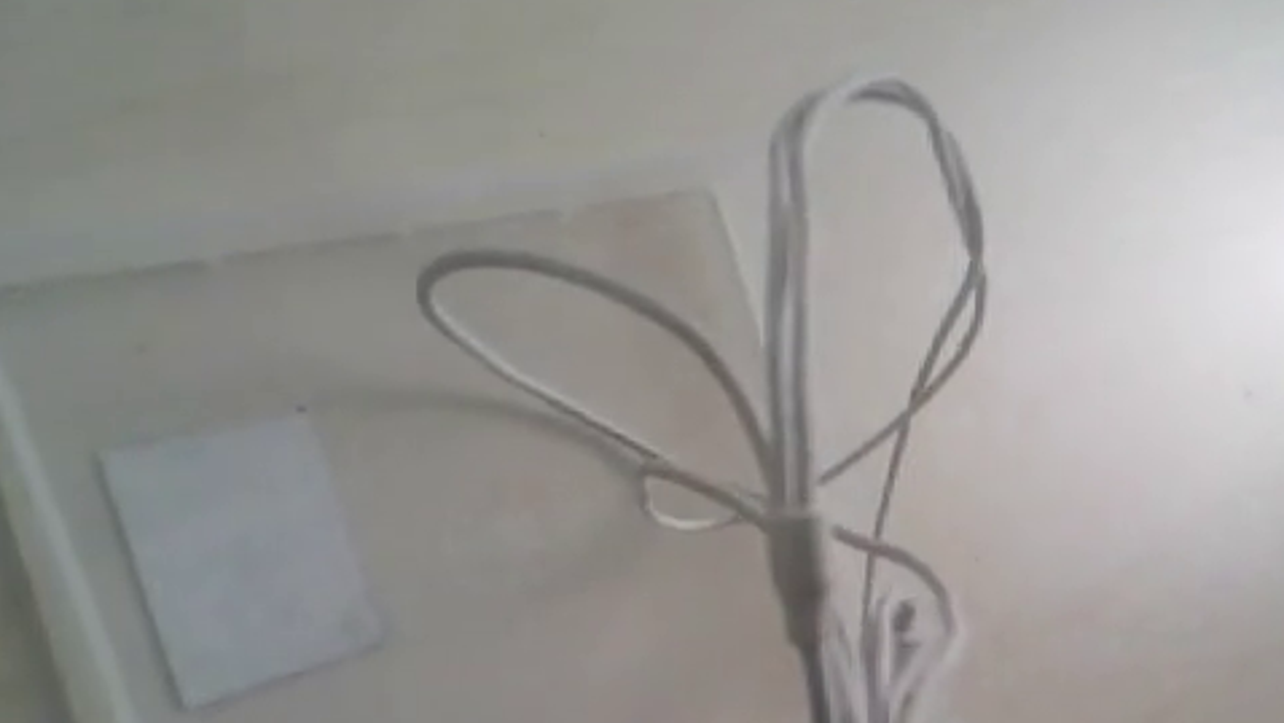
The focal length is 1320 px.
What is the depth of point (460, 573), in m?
0.179
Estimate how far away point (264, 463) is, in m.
0.166
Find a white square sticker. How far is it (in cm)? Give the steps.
Position in the image: (240, 552)
Endpoints: (204, 435), (284, 677)
Size in pixels = √((284 − 204)² + (677 − 435)²) = 255 px
Physical size ≈ 3.1 cm
Distance = focal length × physical size / size in pixels = 1320 × 3.1 / 255 = 16.0 cm
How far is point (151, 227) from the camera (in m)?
0.163
